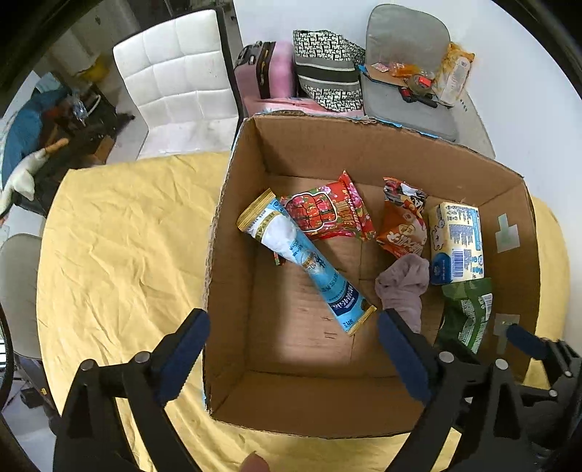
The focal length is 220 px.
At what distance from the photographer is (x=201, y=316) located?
9.7cm

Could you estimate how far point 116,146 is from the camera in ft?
3.845

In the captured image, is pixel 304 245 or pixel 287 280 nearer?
pixel 304 245

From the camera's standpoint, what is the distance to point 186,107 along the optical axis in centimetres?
58.7

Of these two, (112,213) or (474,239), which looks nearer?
(474,239)

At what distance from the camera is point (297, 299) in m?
0.237

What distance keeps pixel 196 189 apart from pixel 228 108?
50.2 centimetres

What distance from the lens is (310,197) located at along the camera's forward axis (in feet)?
0.758

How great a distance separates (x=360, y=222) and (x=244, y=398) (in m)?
0.204

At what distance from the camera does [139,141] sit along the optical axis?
116.7 centimetres

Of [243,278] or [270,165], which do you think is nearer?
[243,278]

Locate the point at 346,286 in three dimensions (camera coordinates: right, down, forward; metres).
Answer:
(0.055, 0.041, 0.214)

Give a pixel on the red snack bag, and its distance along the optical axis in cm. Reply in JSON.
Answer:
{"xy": [327, 214], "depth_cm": 22.4}

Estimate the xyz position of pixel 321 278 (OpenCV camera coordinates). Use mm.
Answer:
(28, 30, 198)

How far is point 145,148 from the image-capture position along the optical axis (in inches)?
25.64

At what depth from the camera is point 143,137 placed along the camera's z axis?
1170 millimetres

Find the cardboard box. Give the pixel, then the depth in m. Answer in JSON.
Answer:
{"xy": [233, 232], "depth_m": 0.178}

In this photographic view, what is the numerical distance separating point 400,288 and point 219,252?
0.170 m

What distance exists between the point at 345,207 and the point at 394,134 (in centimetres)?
9.0

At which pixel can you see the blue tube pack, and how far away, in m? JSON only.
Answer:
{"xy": [306, 260], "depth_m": 0.192}
